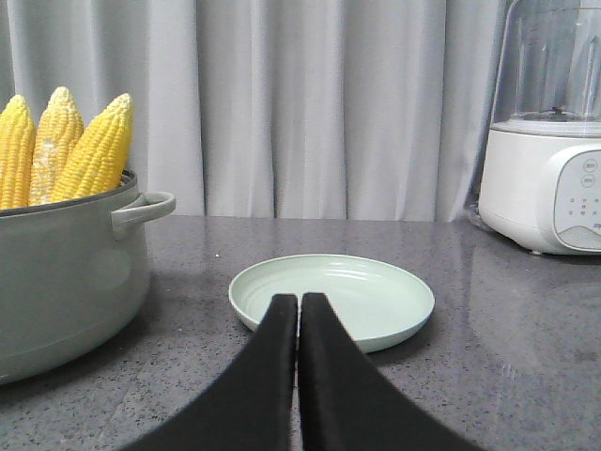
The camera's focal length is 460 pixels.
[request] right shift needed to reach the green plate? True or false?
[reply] True
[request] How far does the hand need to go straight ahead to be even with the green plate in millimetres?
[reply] Depth-wise, along the approach, the green plate lies in front of the fingers by 321 mm.
